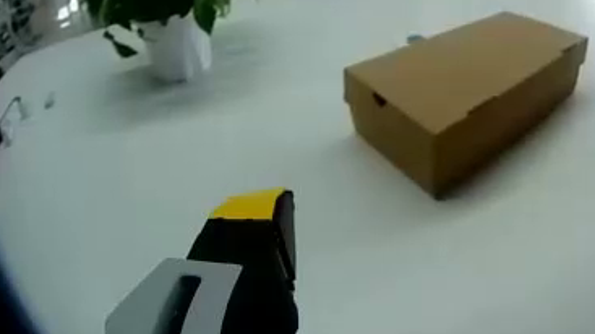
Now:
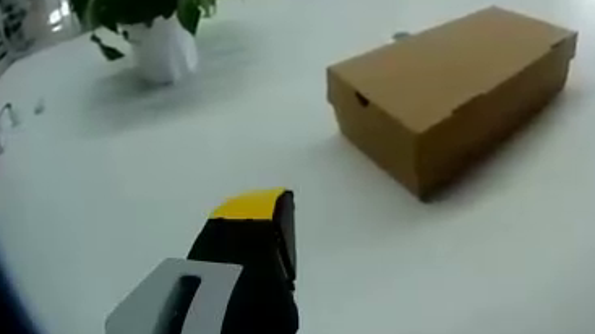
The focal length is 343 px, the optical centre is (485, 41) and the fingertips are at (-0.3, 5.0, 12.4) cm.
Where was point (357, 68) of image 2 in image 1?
[373, 70]
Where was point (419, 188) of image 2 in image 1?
[432, 187]
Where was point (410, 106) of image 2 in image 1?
[427, 107]
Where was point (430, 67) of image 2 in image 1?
[445, 69]
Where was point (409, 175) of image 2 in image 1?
[423, 174]
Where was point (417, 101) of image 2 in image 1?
[433, 102]
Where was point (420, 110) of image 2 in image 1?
[436, 111]
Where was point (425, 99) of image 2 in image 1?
[441, 101]
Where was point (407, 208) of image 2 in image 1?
[420, 206]
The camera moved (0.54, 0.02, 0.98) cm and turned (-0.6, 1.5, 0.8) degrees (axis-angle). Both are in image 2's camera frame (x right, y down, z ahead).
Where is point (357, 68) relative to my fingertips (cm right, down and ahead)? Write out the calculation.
Same point in image 1: (373, 70)
Lens distortion: small
Corrected for the turn = (373, 70) rotated by (0.6, -1.5, -0.8) degrees = (363, 68)
Disparity in x = 363 - 357 = 6 px, too small to triangulate
Depth: about 35.1 cm
Right of the camera: about -13.8 cm
Down from the camera: about 3.0 cm
Offset = (right, down, depth) - fingertips = (-13.8, 3.0, 35.1) - (-0.3, 5.0, 12.4) = (-13.5, -2.0, 22.7) cm
Between the fingers? no
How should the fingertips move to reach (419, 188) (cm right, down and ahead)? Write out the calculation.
Same point in image 1: (432, 187)
Lens distortion: too large to triangulate
Depth: about 29.5 cm
Right of the camera: about -6.2 cm
Down from the camera: about 13.8 cm
Offset = (right, down, depth) - fingertips = (-6.2, 13.8, 29.5) - (-0.3, 5.0, 12.4) = (-5.9, 8.8, 17.1) cm
Between the fingers? no
